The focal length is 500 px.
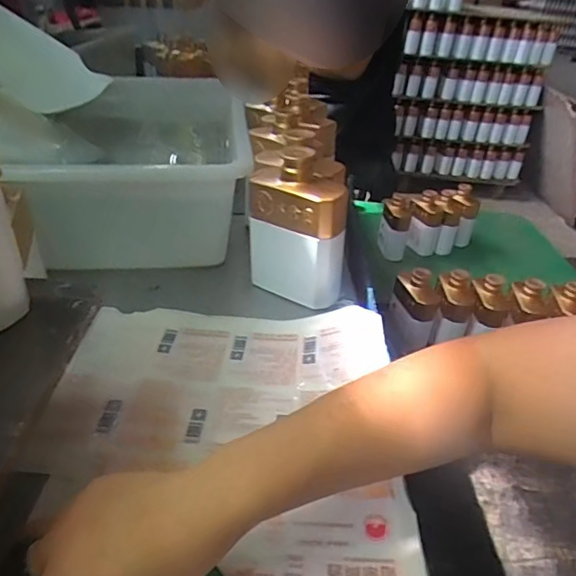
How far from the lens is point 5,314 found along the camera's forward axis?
1.065ft

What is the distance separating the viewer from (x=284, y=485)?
0.28 meters

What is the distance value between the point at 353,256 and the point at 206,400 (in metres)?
0.84

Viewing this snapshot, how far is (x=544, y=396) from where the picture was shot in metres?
0.27

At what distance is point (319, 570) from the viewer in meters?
0.33

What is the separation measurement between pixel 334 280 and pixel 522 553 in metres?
0.47

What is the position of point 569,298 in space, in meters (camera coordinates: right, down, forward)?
(0.554, 0.020, 0.977)

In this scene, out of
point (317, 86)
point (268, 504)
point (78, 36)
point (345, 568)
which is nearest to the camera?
point (268, 504)

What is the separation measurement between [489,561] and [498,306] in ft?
1.56

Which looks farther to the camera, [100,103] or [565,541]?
[100,103]

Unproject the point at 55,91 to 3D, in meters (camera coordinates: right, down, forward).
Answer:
(-0.352, -0.297, 0.749)

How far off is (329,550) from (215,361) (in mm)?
216

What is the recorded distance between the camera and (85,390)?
0.45 m

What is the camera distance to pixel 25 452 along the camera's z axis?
1.267ft

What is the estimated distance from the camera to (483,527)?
0.71 metres

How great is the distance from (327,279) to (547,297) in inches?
24.36

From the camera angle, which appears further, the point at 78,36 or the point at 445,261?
the point at 445,261

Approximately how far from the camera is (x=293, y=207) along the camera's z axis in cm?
51.5

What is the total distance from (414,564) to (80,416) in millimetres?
286

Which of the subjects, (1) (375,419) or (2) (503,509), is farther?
(2) (503,509)

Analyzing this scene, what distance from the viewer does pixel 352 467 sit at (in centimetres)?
29.6

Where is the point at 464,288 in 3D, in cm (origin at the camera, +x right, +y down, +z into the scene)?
(35.0, 0.1, 98.2)

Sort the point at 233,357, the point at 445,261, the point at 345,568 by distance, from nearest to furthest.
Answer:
the point at 345,568 < the point at 233,357 < the point at 445,261
